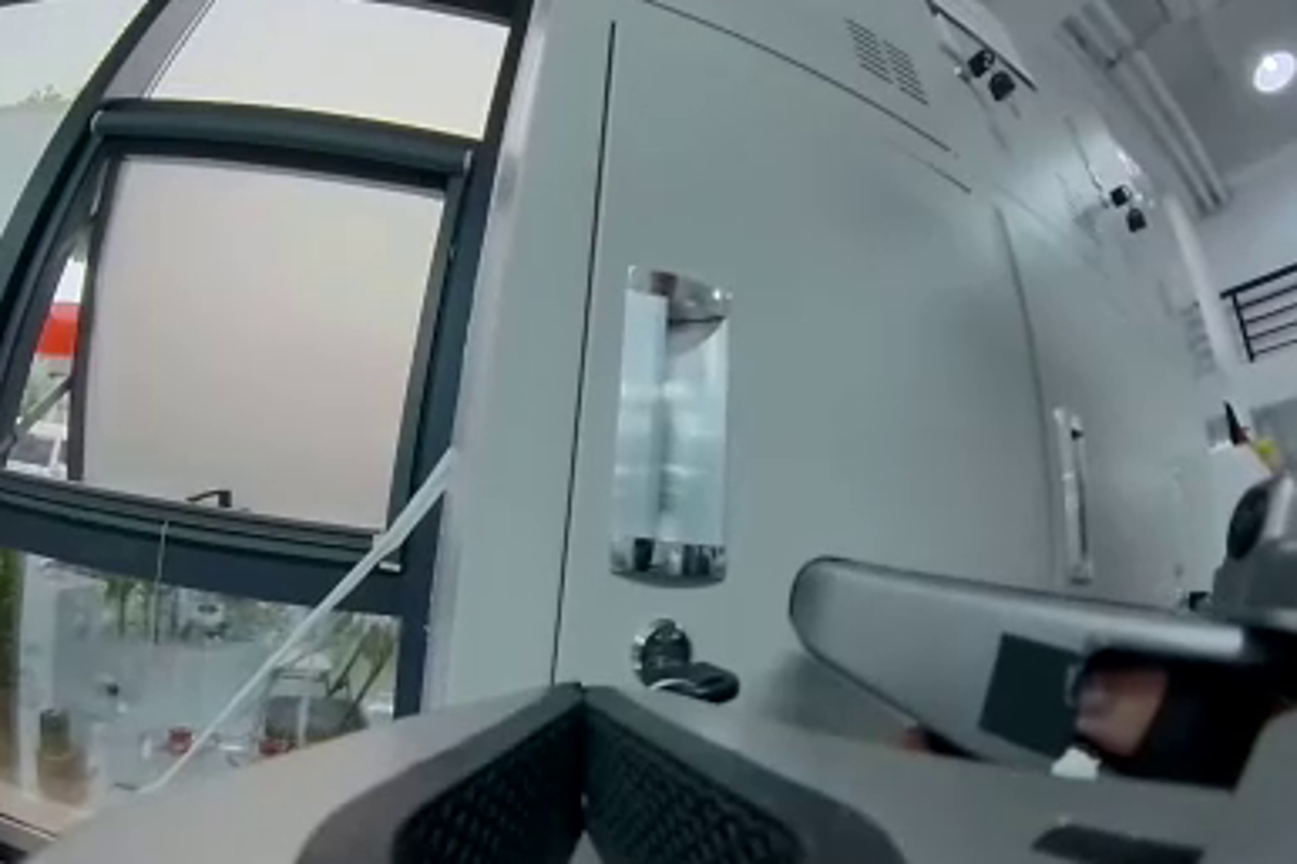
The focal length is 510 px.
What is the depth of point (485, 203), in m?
0.97
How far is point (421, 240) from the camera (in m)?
1.01
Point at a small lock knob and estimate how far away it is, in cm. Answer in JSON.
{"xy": [670, 660], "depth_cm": 15.0}
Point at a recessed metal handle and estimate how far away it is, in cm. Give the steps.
Position in the image: (670, 425)
Endpoints: (668, 273), (668, 583)
Apparent size = 583 - 273 = 310 px
Actual size ≈ 11.1 cm
Depth = focal length · actual size / apparent size = 510 · 11.1 / 310 = 18.3 cm
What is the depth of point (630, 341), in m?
0.17
